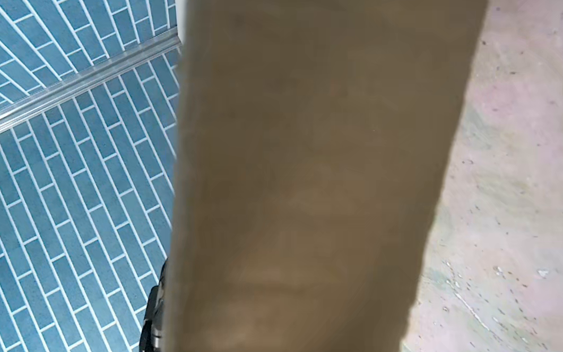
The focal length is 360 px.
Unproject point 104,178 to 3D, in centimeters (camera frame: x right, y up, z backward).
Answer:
(-43.1, -0.6, -81.3)

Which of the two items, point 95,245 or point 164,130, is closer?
point 95,245

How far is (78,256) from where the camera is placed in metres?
0.77

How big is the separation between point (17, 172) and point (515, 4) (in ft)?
3.06

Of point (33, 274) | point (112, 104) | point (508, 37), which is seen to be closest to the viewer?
point (508, 37)

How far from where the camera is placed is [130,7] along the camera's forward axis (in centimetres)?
71.7

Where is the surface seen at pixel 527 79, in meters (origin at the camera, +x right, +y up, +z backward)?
(0.111, 0.041, -0.190)

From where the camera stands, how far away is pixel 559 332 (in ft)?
0.78

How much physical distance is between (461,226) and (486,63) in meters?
0.11

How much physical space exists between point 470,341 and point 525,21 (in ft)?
0.80

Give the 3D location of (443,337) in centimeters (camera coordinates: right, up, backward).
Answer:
(14.8, -14.2, -36.3)

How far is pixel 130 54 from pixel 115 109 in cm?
13.3

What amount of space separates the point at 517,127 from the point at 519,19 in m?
0.05

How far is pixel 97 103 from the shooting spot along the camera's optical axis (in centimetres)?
83.6

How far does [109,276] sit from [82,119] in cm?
36.6

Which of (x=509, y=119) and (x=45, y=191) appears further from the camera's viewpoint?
(x=45, y=191)

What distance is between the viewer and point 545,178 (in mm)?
204

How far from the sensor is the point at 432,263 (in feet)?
1.07

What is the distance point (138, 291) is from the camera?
79.3 cm

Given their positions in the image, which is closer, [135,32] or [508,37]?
[508,37]

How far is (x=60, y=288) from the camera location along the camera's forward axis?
749 mm

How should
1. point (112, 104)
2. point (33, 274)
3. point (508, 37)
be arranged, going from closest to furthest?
point (508, 37)
point (33, 274)
point (112, 104)

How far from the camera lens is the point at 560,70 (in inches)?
6.95
